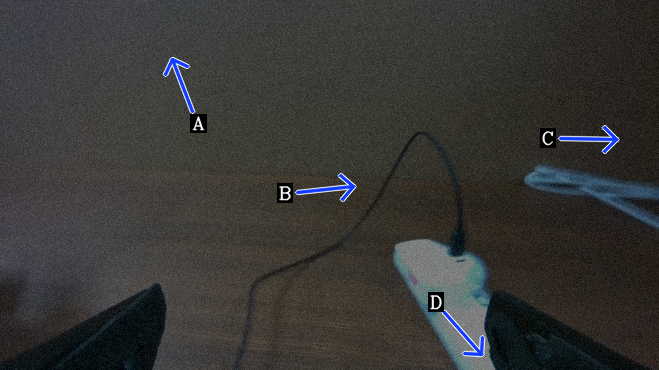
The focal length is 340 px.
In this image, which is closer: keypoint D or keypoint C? Keypoint D.
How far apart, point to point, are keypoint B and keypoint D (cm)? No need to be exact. About 36 centimetres.
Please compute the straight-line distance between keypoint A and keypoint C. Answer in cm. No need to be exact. About 76 centimetres.
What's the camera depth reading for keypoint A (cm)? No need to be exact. About 57 centimetres.
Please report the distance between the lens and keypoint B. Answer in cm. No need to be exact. About 59 centimetres.
